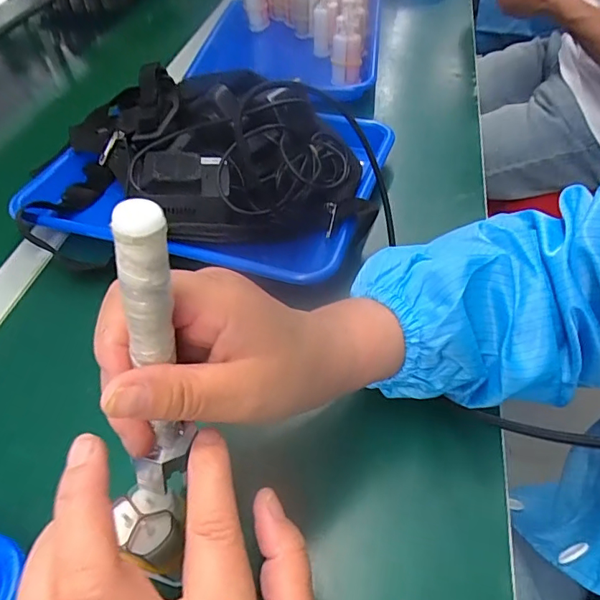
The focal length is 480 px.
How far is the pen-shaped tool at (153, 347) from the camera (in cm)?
19.5
